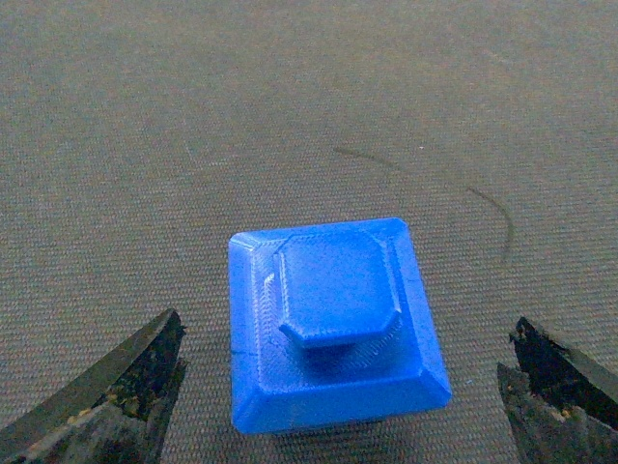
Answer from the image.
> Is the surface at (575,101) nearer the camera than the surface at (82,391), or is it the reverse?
surface at (82,391)
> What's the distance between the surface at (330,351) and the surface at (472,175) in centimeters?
15.5
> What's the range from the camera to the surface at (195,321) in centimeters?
15.5
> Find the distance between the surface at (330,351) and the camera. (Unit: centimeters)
8.1
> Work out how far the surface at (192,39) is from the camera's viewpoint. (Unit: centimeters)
25.9
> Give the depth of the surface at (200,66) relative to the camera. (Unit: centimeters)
24.3
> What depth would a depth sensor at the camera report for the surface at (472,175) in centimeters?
20.2
